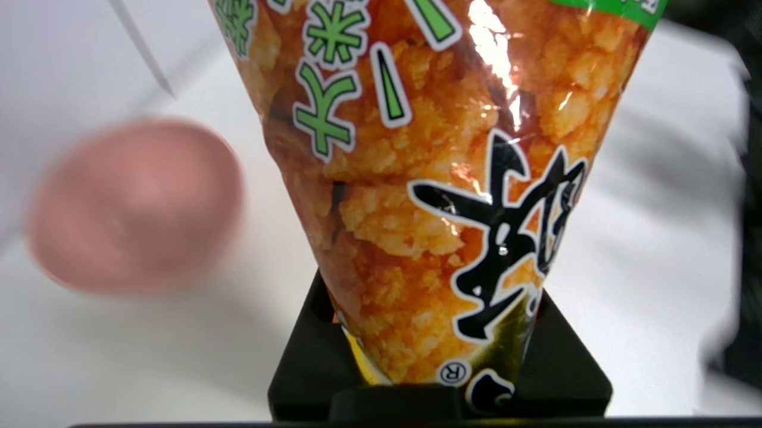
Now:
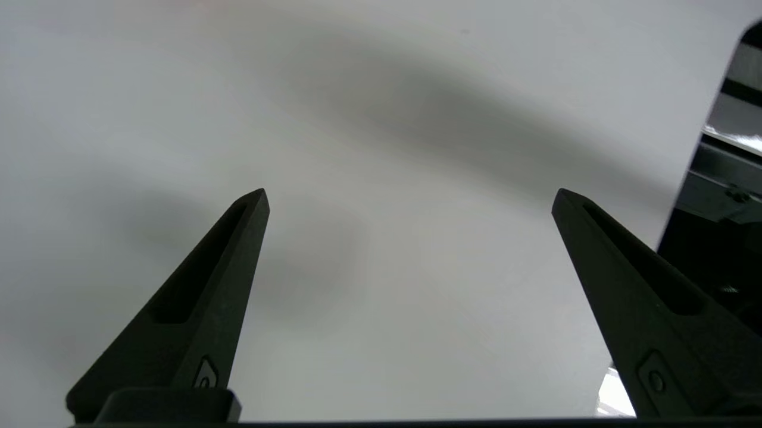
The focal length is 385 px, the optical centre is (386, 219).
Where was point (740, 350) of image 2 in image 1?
on the gripper
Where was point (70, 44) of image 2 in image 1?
[19, 357]
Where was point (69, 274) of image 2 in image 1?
out of view
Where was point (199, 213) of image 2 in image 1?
out of view
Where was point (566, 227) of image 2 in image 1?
on the gripper
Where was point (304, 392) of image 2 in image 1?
out of view
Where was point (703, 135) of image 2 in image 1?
out of view
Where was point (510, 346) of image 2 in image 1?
out of view
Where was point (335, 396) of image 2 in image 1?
out of view
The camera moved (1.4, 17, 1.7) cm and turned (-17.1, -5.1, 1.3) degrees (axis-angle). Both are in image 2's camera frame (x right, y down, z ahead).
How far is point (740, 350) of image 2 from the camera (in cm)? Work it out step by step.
Match in image 1: it moves with the camera, so can't triangulate
Estimated depth ≈ 6.7 cm
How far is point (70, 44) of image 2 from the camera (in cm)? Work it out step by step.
Match in image 1: (19, 357)
Lens distortion: small
Corrected for the turn = (19, 357) rotated by (17.1, 5.1, -1.3) degrees = (99, 238)
Disparity in y = 238 - 44 = 194 px
Pixels from centre = 238 - 219 = 19 px
Depth = (focal length * move down - pixels from centre * move ahead) / disparity = (385 * 17 - 19 * 1.7) / 194 = (6545 - 32.3) / 194 = 6512.7 / 194 = 33.6 cm
